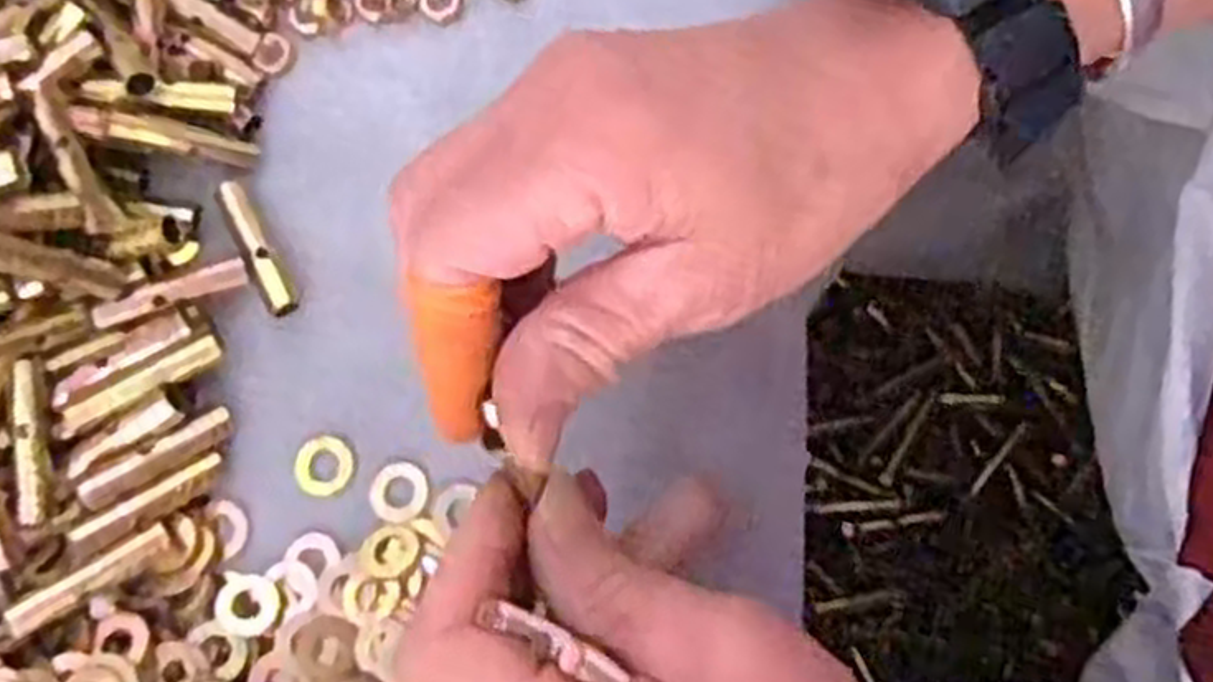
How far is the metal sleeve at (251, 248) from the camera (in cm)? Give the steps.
Edge pixels: (222, 180), (288, 315)
Physical span ≈ 4.3 cm
Span in the image = sqrt((288 - 222)^2 + (315 - 180)^2) = 150 px
Focal length ≈ 1280 px
Depth = focal length * physical span / span in the image = 1280 * 4.3 / 150 = 36.7 cm
